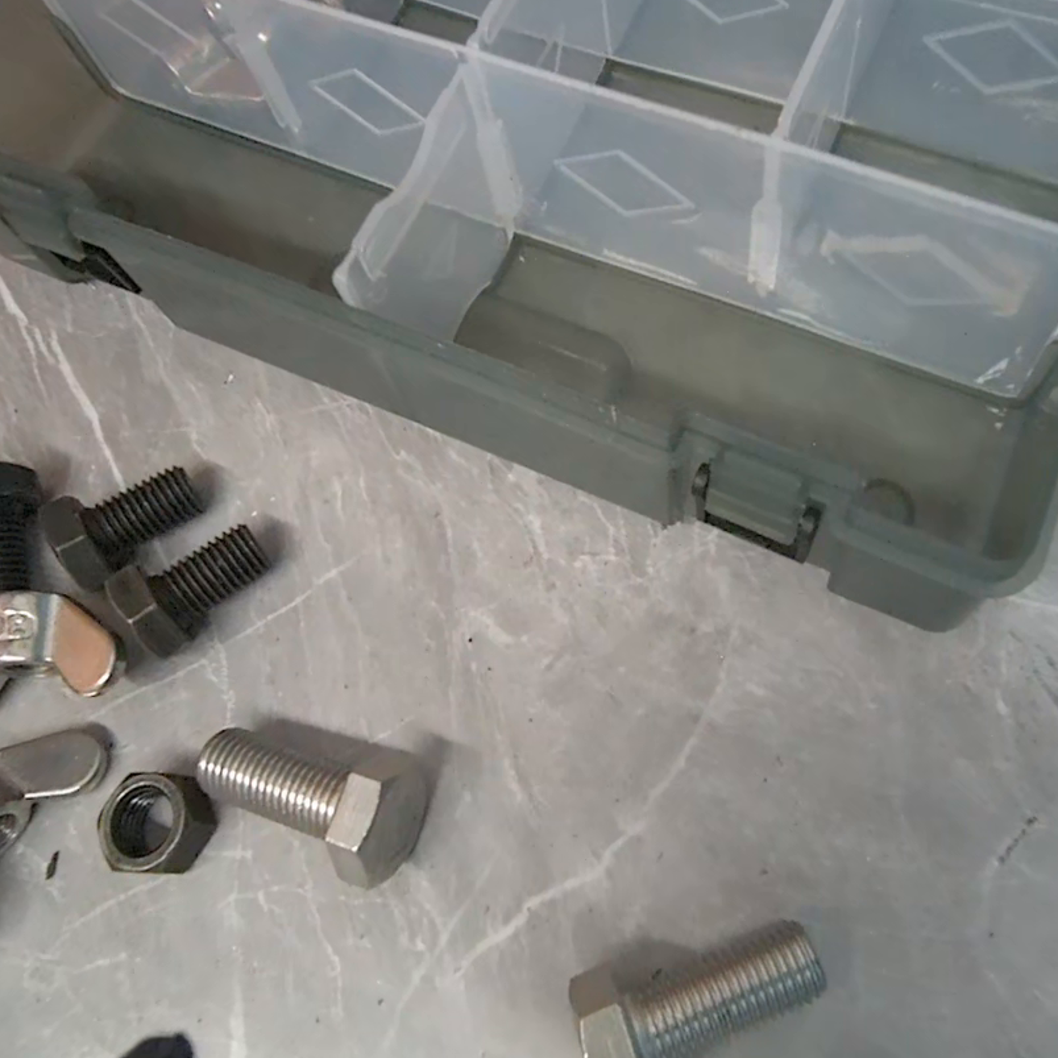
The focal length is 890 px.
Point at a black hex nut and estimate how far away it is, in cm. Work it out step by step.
Location: (153, 821)
Edges: (98, 822), (216, 822)
Size in pixels = 216 - 98 = 118 px
True size ≈ 2.6 cm
Distance from the camera = focal length × true size / size in pixels = 890 × 2.6 / 118 = 19.6 cm
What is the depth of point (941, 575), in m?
0.168
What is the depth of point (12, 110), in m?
0.254
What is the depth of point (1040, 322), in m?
0.193
